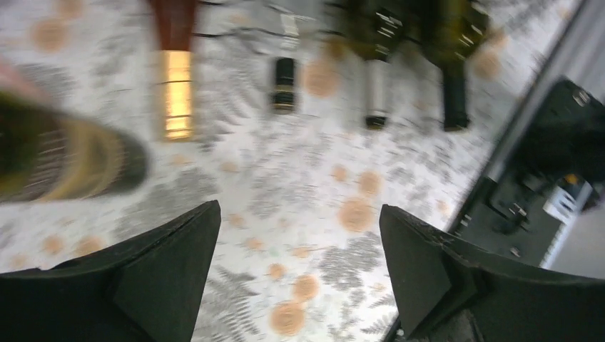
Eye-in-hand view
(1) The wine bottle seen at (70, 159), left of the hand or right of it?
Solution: left
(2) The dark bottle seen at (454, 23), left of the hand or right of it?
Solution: right
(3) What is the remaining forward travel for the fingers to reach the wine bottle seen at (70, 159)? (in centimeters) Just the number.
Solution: 5.9
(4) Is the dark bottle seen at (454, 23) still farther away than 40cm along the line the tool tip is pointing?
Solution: No
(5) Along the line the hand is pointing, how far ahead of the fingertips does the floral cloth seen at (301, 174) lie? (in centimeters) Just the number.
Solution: 15.6
